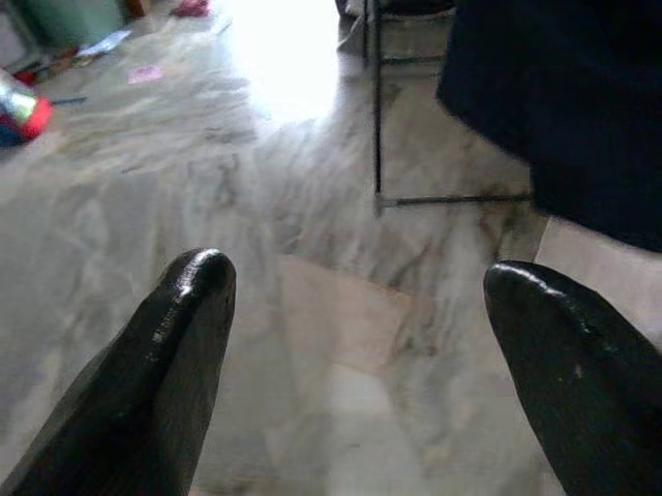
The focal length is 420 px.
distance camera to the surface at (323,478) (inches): 28.1
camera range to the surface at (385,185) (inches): 45.5
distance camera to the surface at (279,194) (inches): 45.4
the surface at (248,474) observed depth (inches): 28.5
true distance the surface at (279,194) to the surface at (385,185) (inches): 11.5
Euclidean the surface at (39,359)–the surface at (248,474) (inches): 20.3
